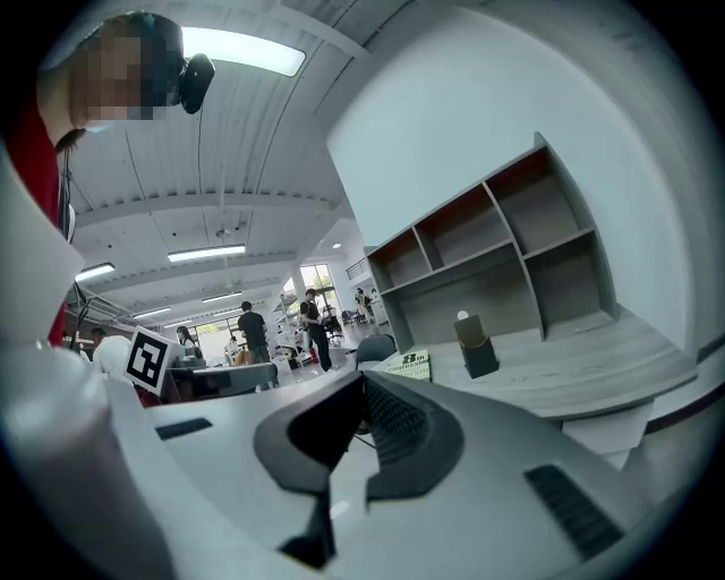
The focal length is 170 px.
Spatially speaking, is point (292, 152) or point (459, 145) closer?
point (459, 145)

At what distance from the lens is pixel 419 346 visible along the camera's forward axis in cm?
87.0

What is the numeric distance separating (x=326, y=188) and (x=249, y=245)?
194.7 centimetres

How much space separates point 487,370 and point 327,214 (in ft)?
10.091

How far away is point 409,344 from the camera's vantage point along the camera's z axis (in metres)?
0.869

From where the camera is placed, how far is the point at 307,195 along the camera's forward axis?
7.741ft

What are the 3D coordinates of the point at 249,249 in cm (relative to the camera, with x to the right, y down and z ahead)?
(-238.4, -78.5, 315.6)

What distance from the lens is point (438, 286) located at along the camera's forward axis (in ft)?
2.449

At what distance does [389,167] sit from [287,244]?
11.029 feet

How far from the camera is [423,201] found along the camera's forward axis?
0.713 metres

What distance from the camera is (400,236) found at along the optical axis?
0.723 metres

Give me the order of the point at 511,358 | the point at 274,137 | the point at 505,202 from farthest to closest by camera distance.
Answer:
the point at 274,137 → the point at 505,202 → the point at 511,358

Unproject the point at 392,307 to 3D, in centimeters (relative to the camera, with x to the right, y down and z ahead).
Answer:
(14.8, 10.5, 87.2)

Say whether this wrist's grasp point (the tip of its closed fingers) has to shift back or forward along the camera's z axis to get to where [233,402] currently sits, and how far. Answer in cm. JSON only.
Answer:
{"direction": "back", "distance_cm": 5.1}

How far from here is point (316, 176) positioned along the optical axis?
2045 mm

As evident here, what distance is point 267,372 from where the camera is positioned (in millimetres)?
170

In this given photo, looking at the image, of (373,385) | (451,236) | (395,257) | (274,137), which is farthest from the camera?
(274,137)

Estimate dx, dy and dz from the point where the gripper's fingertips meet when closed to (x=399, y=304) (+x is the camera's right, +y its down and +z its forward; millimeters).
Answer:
(200, 39, 809)

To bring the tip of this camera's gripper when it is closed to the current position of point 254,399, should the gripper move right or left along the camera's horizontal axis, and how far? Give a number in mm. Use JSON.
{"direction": "left", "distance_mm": 43}

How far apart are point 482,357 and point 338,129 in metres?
1.585

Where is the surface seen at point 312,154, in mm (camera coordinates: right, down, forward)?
(-607, -1560, 1672)

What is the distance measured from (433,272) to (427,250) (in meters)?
0.092

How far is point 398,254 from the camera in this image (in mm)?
881

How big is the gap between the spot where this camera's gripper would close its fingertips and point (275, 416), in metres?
0.060

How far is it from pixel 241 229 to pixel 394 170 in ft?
9.149

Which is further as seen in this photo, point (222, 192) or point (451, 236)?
point (222, 192)

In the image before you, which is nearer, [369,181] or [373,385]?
[373,385]
